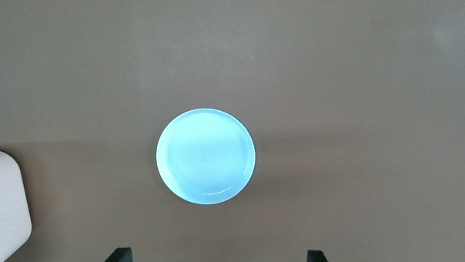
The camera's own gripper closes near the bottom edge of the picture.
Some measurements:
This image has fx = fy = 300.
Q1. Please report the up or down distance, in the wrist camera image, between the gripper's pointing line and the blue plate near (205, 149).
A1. Up: 1.1 cm.

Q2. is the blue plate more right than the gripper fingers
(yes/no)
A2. No.

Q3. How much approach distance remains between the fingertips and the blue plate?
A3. About 41.2 cm.

